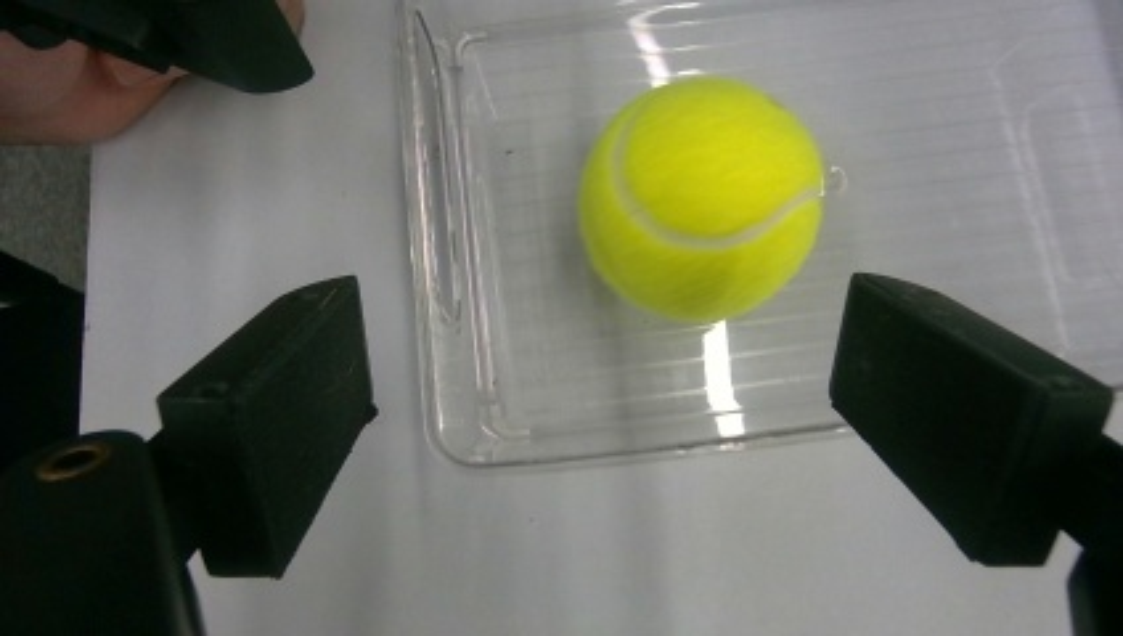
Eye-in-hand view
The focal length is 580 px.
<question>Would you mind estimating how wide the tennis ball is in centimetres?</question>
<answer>6.3</answer>
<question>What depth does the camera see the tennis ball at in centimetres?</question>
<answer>13.7</answer>
